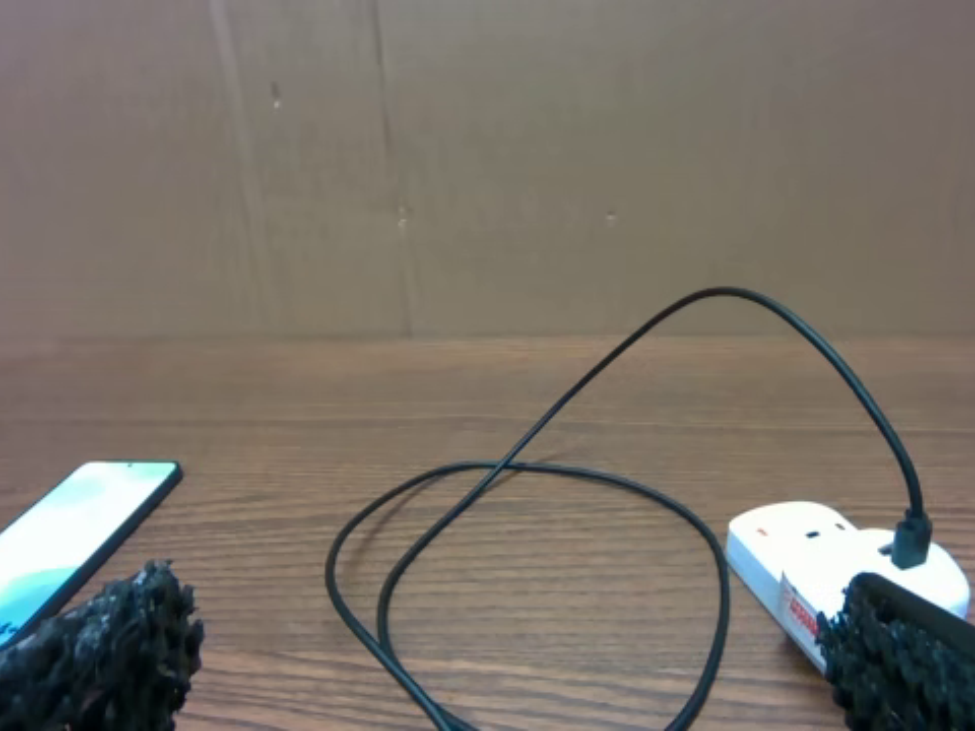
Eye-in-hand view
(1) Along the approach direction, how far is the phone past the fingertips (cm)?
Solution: 20.7
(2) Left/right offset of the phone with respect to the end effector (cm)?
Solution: left: 27.4
